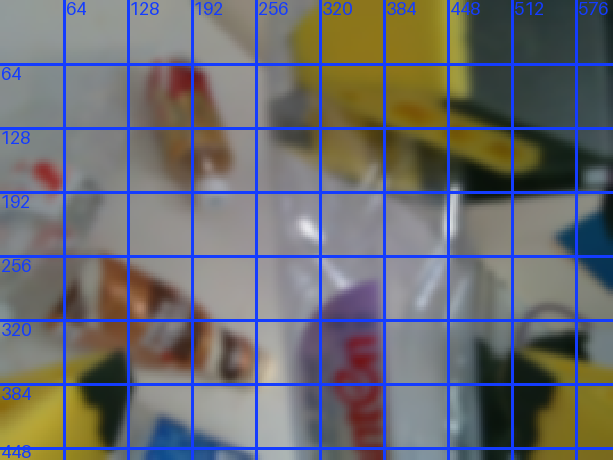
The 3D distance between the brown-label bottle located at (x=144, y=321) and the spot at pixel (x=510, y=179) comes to nine inches.
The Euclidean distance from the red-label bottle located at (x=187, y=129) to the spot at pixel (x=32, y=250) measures seven inches.
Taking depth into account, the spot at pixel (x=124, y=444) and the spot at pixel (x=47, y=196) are six inches apart.
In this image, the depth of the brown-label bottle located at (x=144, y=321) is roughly nine inches.
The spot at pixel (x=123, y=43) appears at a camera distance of nineteen inches.
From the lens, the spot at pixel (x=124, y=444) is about eight inches away.
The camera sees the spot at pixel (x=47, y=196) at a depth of ten inches.
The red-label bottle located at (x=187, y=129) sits fifteen inches from the camera.
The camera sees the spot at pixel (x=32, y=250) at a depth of nine inches.
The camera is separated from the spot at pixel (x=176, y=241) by fourteen inches.
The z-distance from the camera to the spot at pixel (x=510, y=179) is five inches.
